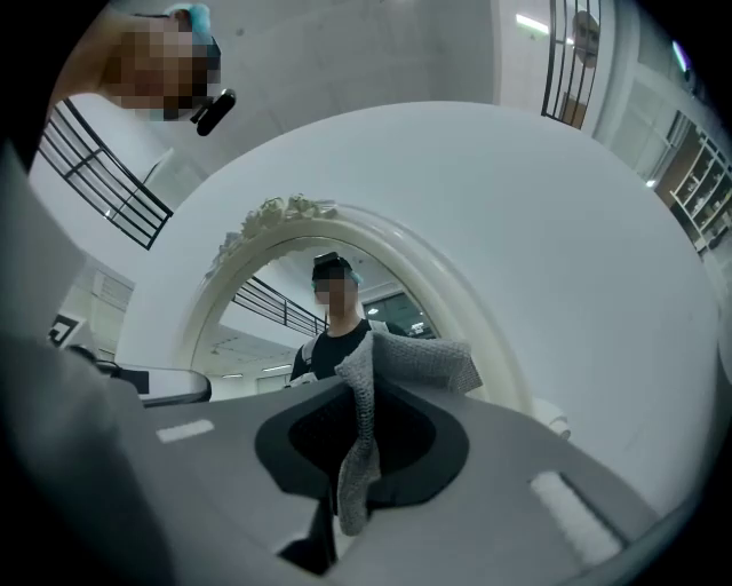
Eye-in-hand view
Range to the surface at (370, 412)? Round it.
9 cm.
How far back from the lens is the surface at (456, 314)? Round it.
14 cm.
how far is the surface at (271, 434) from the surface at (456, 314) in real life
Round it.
15 cm.
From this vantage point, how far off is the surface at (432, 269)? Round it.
16 cm.
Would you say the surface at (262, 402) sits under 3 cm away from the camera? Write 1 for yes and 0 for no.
0
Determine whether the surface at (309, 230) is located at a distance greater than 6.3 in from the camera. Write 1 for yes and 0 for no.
1
